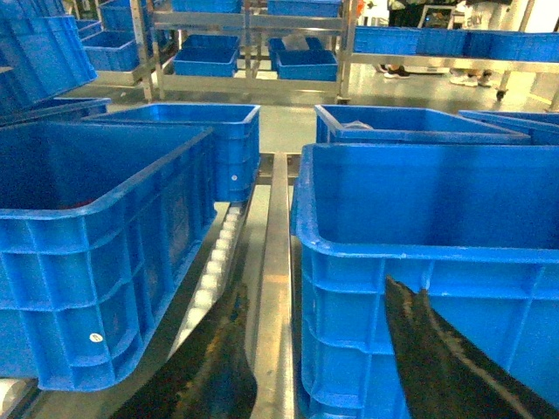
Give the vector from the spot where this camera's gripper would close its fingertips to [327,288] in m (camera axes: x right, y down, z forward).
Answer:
(0.016, 0.022, 0.119)

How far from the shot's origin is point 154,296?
37.8cm

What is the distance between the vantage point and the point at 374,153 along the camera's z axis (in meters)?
0.498

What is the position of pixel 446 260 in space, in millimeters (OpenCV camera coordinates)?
(94, 26, 207)

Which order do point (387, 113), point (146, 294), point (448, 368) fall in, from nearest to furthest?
1. point (448, 368)
2. point (146, 294)
3. point (387, 113)

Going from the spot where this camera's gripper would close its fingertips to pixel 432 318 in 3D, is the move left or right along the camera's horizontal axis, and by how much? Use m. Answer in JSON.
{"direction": "right", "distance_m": 0.024}

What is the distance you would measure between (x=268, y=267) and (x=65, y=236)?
0.893ft

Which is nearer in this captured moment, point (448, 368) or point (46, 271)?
point (448, 368)

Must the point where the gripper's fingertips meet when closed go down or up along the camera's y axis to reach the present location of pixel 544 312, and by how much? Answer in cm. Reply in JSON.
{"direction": "down", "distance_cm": 3.8}

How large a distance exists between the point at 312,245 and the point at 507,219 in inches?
17.57

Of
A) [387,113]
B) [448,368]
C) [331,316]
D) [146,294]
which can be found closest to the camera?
[448,368]

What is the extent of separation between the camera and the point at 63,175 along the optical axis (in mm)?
664

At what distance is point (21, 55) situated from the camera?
0.739 meters

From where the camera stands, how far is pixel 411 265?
8.31 inches

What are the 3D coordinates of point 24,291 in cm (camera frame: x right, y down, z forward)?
(-19.6, 5.6, 26.1)

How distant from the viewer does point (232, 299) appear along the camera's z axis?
9.3 centimetres

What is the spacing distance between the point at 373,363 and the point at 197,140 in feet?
1.253

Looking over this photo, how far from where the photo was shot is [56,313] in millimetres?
262

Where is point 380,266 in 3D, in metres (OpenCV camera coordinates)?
(0.056, 0.030, 0.211)

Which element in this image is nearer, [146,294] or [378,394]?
[378,394]

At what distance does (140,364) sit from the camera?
394 mm

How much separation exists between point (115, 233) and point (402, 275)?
21.2 cm

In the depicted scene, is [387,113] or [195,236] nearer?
[195,236]

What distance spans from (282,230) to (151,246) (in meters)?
0.263

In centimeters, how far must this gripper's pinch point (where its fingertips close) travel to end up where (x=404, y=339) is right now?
2.5

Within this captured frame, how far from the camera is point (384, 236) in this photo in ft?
1.807

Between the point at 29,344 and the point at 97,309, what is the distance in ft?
0.197
